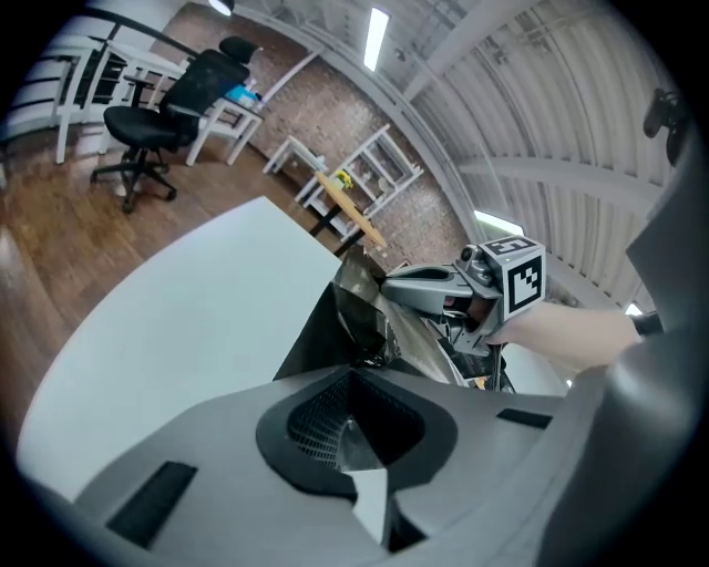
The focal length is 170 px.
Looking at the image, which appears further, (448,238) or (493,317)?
(448,238)

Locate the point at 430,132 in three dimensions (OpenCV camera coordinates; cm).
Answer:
(140.5, -263.9, 221.7)

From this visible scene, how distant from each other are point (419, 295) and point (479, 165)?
3.390 metres

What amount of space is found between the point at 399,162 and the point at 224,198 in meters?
2.972

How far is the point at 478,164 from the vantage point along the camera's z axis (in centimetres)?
207.9

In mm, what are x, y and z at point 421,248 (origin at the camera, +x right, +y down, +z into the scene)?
(1799, -815, 4058)

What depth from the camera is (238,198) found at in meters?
1.464

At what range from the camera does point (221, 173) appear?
1434 millimetres

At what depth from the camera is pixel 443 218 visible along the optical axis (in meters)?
3.665

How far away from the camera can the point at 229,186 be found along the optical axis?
1.447 metres

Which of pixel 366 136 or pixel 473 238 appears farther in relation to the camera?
pixel 473 238

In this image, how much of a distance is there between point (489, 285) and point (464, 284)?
30 millimetres

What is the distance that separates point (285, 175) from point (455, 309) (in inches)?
155.13

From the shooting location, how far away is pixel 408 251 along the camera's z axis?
13.437 feet

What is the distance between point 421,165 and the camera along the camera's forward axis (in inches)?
118.88

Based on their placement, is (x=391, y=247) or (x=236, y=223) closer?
(x=236, y=223)

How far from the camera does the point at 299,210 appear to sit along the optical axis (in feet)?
8.295
